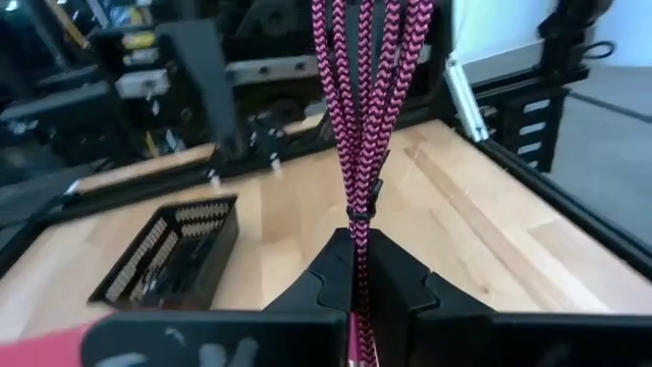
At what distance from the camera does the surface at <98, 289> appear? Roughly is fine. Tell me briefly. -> 322 millimetres or so.
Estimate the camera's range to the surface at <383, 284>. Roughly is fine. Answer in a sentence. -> I'd estimate 79 millimetres.
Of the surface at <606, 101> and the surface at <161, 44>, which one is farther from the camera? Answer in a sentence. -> The surface at <606, 101> is farther.
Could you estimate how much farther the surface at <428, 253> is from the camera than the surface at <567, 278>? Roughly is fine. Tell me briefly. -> Around 59 millimetres deeper.
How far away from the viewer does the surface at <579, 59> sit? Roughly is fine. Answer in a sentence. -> It's about 581 millimetres away.
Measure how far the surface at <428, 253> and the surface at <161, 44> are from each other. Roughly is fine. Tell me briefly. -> approx 295 millimetres
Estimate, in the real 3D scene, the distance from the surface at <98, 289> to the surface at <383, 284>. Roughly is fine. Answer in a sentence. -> I'd say 350 millimetres.
